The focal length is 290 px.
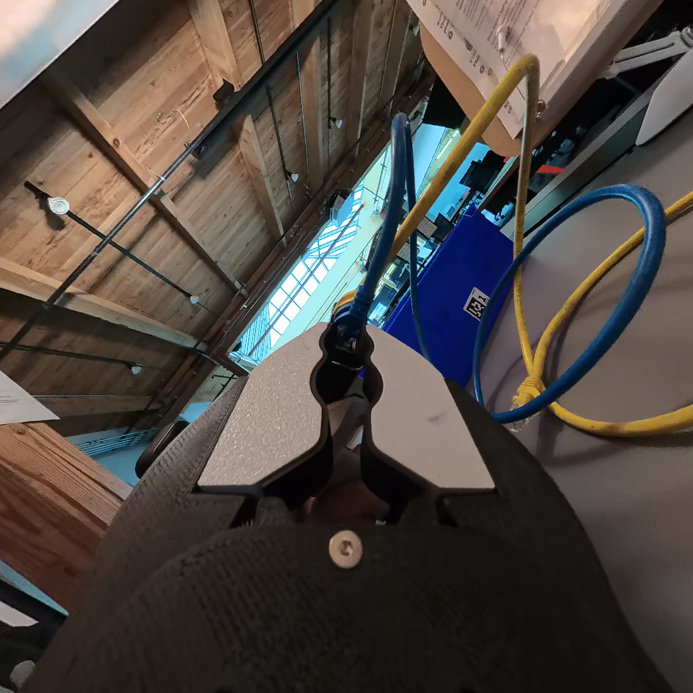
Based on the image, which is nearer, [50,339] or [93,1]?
[93,1]

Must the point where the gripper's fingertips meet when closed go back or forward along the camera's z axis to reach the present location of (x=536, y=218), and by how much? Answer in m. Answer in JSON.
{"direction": "forward", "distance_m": 0.325}

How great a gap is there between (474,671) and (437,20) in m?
0.528

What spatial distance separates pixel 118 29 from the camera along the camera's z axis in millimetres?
2001

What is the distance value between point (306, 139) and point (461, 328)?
543.8 centimetres

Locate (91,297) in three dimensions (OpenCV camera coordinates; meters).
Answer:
(-2.486, -0.477, 2.835)

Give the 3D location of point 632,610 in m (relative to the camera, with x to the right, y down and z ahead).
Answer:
(0.089, 0.082, 0.090)

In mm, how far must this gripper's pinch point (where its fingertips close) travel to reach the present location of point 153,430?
5800

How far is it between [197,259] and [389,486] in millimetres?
4742

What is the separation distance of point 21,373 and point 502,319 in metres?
4.225

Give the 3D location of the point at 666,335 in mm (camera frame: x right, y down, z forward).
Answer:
(152, -5, 138)

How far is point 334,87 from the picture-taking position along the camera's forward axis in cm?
443.3

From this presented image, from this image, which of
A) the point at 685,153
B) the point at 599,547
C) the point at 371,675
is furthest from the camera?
the point at 685,153

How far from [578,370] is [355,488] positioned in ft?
0.423

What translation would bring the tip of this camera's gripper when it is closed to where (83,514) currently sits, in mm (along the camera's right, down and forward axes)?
(-599, 390, 517)

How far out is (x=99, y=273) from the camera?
9.737 feet

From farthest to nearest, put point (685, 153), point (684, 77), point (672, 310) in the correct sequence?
1. point (684, 77)
2. point (685, 153)
3. point (672, 310)

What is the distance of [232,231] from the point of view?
14.586 feet

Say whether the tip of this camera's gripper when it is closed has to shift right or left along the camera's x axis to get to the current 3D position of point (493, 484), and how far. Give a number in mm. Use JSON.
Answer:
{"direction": "right", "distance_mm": 32}

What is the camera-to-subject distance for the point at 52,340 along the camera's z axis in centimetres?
294.4

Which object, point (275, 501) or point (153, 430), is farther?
point (153, 430)

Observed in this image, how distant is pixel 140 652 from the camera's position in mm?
39

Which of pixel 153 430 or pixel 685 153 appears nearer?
pixel 685 153

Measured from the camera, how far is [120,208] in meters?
2.762

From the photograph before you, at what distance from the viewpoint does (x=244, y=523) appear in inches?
2.38

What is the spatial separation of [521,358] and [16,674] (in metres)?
0.510

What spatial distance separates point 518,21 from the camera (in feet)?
0.891
